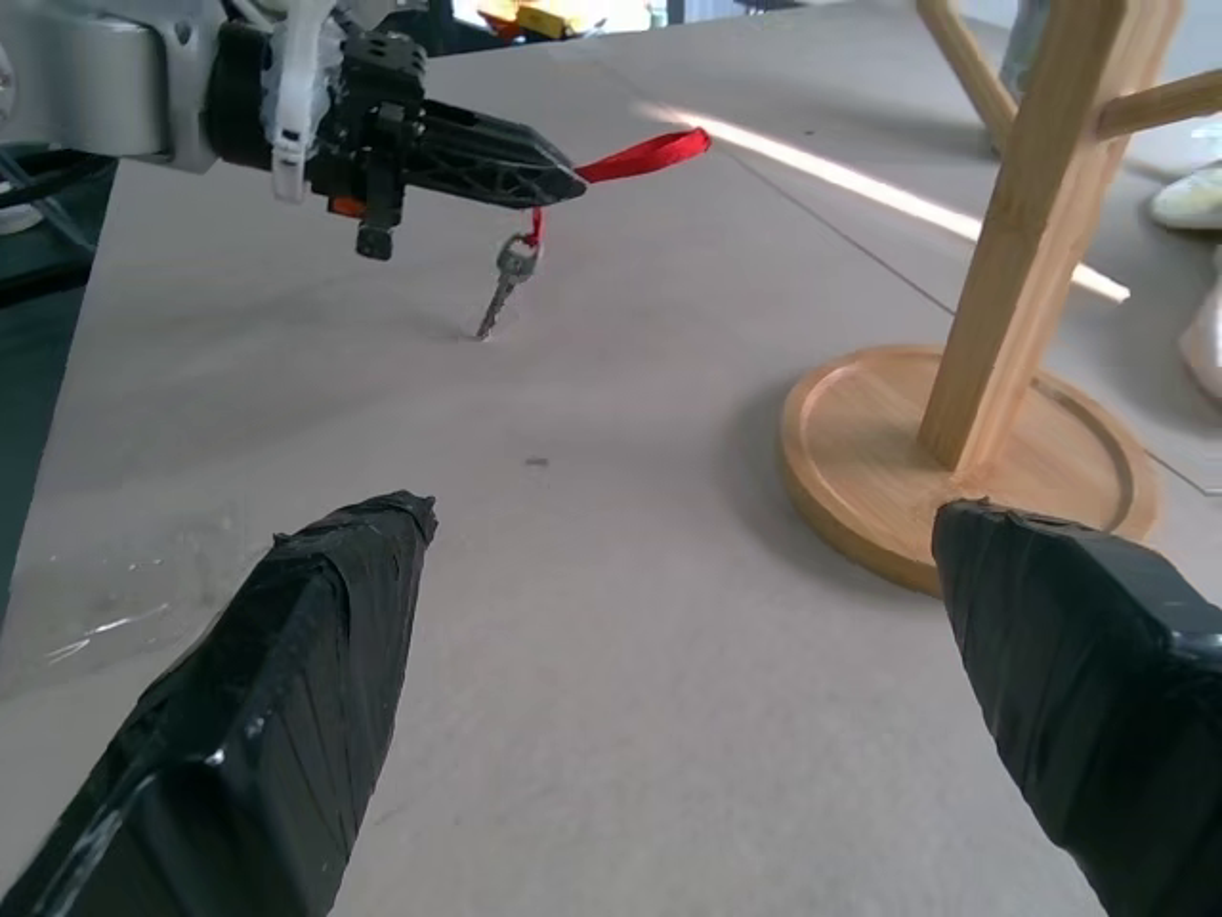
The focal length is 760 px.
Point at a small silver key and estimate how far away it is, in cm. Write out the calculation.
Position in the image: (520, 253)
Edges: (490, 333), (526, 236)
Size in pixels = √((526 − 490)² + (333 − 236)²) = 103 px
True size ≈ 4.7 cm
Distance = focal length × true size / size in pixels = 760 × 4.7 / 103 = 34.7 cm
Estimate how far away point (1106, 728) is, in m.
0.066
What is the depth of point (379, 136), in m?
0.268
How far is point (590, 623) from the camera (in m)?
0.234
